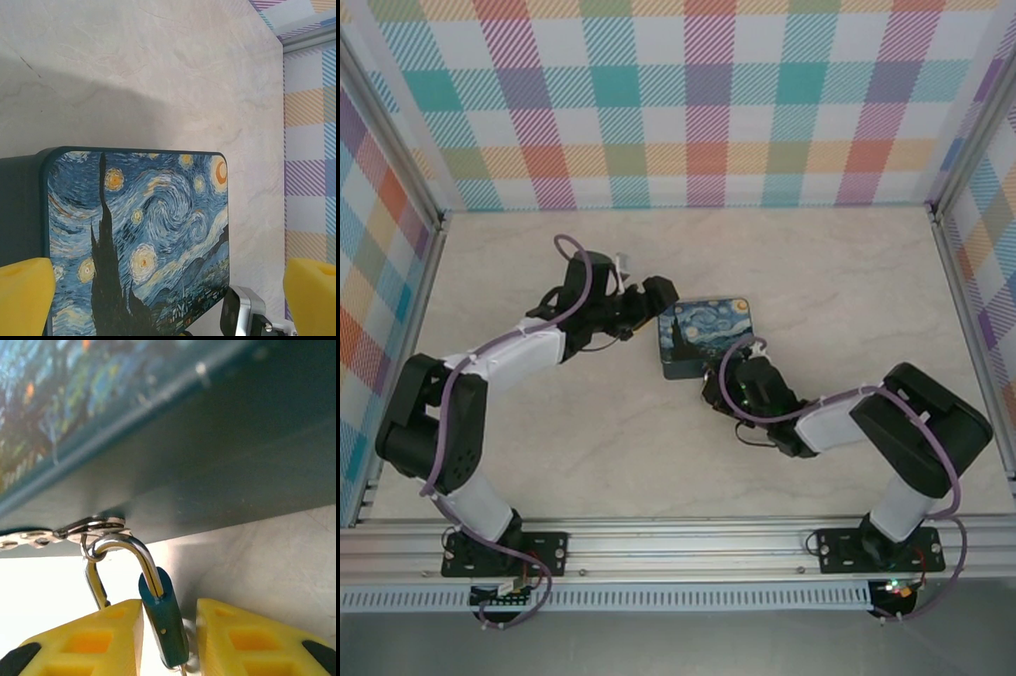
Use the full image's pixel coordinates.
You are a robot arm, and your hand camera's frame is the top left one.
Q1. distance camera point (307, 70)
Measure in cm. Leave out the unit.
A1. 68.8

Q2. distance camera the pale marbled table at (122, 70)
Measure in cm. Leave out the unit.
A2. 25.5

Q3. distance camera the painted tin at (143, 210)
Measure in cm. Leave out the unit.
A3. 16.4

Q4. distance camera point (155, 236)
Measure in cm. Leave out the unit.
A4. 17.2

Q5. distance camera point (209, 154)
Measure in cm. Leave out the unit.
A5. 22.5

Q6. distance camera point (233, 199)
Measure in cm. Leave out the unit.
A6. 43.1

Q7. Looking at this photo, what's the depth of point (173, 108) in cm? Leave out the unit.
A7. 31.3

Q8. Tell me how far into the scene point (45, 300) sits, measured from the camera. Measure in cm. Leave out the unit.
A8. 8.8

